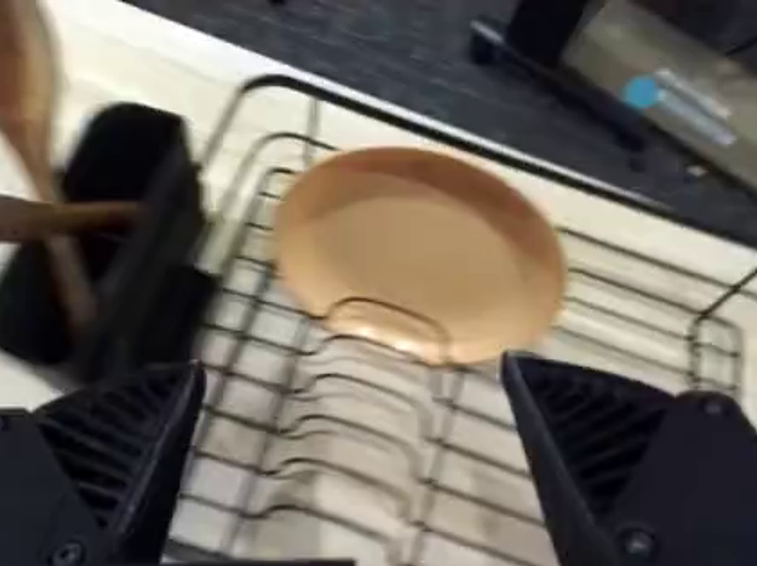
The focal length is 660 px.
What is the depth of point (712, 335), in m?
0.493
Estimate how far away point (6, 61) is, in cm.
29.6
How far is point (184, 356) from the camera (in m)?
0.407
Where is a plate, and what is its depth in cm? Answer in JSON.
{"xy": [419, 252], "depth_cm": 41.1}
